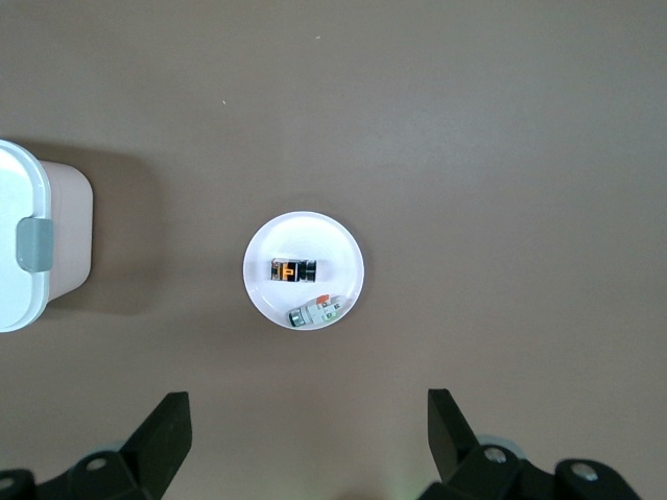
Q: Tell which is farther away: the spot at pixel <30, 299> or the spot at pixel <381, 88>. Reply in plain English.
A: The spot at pixel <381, 88> is further.
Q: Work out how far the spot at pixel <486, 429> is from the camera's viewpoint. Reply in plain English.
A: 26.0 inches from the camera.
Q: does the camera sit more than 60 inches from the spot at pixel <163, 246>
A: no
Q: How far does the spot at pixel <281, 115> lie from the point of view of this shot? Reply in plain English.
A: Its depth is about 23.8 inches.
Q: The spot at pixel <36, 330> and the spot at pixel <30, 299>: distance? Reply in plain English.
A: approx 8.6 inches
